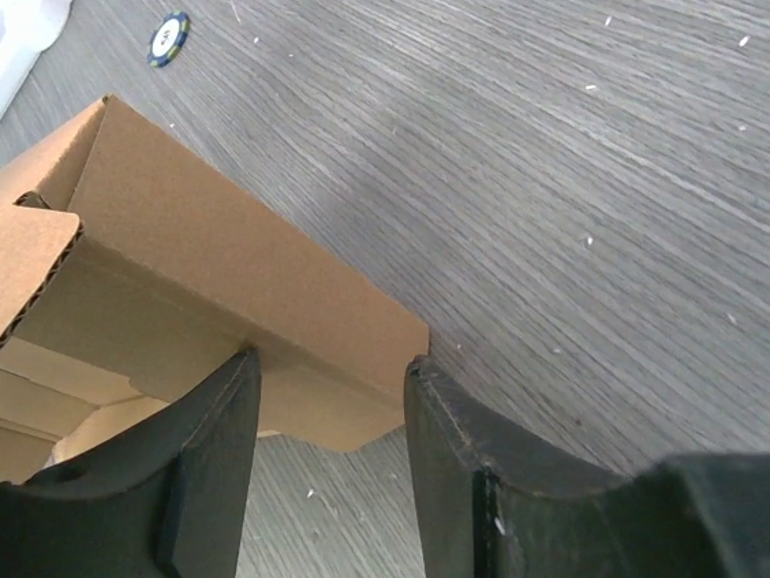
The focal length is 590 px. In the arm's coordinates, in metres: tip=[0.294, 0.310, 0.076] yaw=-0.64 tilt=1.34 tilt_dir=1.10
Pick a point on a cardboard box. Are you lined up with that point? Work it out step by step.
Cardboard box: pixel (67, 299)
Spot straight below the gripper: (327, 365)
Gap right in the image ≈ -0.026 m
Gap up in the image ≈ 0.004 m
Image right, in the arm's axes = (cos(yaw), sin(yaw)) = (cos(-0.64), sin(-0.64)) = (0.802, -0.597)
Image up, in the arm's axes = (-sin(yaw), cos(yaw)) = (0.597, 0.802)
Move = gap right × image right + gap up × image up = -0.026 × (0.802, -0.597) + 0.004 × (0.597, 0.802) = (-0.018, 0.019) m
New position = tip + move = (0.294, 0.310) + (-0.018, 0.019) = (0.276, 0.329) m
Distance to move = √((-0.018)² + 0.019²) = 0.026 m
Lined up (within 0.02 m)? 0.026 ≥ 0.02, so no
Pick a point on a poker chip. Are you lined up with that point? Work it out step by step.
Poker chip: pixel (167, 37)
Spot straight below the gripper: (327, 365)
Gap right in the image ≈ -0.172 m
Gap up in the image ≈ 0.267 m
Image right, in the arm's axes = (cos(yaw), sin(yaw)) = (cos(-0.64), sin(-0.64)) = (0.802, -0.597)
Image up, in the arm's axes = (-sin(yaw), cos(yaw)) = (0.597, 0.802)
Move = gap right × image right + gap up × image up = -0.172 × (0.802, -0.597) + 0.267 × (0.597, 0.802) = (0.021, 0.317) m
New position = tip + move = (0.294, 0.310) + (0.021, 0.317) = (0.315, 0.627) m
Distance to move = √(0.021² + 0.317²) = 0.318 m
Lined up (within 0.02 m)? 0.318 ≥ 0.02, so no
